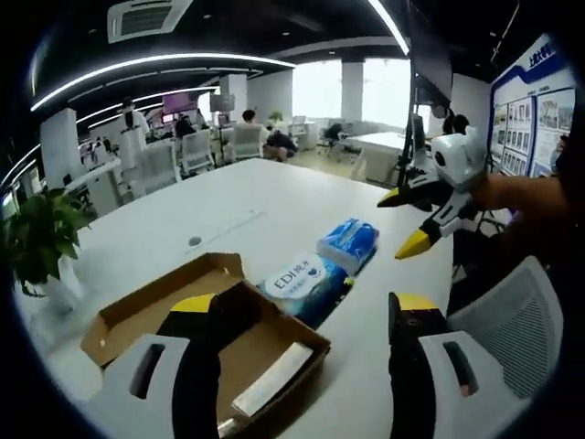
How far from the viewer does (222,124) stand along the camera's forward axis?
332.2 cm

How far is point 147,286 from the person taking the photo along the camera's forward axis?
264 mm

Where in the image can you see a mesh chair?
(516, 329)

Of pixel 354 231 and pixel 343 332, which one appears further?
pixel 354 231

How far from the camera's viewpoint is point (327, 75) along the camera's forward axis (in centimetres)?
439.0

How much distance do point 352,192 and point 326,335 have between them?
0.58 m

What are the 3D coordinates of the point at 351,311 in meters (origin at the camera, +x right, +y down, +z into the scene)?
(0.090, 0.178, 0.305)

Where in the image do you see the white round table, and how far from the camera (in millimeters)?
[265,197], 710 millimeters

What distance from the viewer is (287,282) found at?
291 mm

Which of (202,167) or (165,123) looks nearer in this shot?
(202,167)

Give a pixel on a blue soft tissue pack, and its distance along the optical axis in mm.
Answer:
(349, 243), 388 mm

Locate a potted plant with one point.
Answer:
(37, 240)

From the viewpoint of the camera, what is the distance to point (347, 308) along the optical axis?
0.31 metres

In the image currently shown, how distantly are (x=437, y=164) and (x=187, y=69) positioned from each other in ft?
19.99

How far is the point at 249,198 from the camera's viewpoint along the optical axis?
703mm

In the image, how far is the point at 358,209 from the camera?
627 millimetres

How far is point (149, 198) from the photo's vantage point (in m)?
0.71

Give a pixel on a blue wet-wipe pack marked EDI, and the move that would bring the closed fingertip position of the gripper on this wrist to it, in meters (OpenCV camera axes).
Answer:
(302, 279), offset (0.004, 0.056, 0.169)

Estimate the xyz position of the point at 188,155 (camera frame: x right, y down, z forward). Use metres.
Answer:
(-1.537, -0.763, 2.255)

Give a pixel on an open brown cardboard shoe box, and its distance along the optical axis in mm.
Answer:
(249,359), 221 mm

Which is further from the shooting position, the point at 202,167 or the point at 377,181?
the point at 377,181

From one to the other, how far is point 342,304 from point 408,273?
7.00 inches

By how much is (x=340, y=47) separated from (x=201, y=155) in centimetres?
406.1
